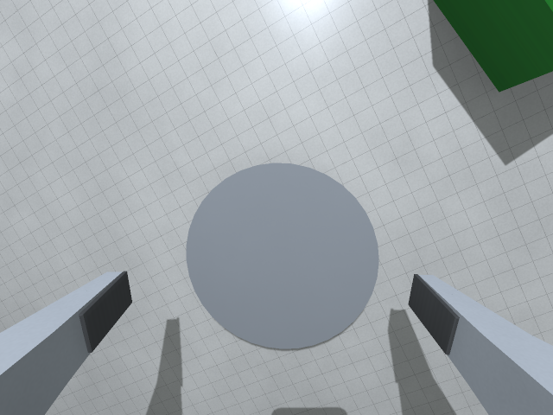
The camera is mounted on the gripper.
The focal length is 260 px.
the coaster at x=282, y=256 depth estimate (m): 0.126
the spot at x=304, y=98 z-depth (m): 0.117
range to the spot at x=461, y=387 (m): 0.130
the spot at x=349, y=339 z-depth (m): 0.133
